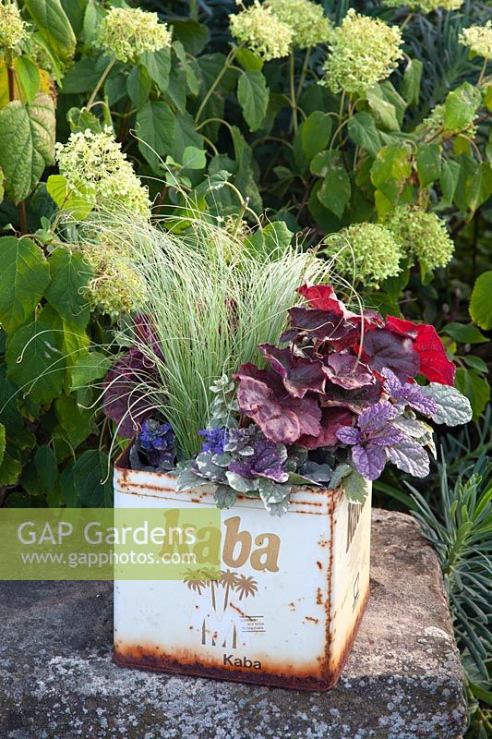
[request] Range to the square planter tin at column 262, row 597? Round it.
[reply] Close to 5 ft.
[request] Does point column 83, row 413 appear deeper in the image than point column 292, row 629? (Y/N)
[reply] Y
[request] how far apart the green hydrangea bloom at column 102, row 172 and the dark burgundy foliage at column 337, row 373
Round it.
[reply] Roughly 1 ft in a straight line.
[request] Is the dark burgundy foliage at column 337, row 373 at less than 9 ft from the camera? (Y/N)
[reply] Y
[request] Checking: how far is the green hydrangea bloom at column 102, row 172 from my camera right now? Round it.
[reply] Close to 5 ft.
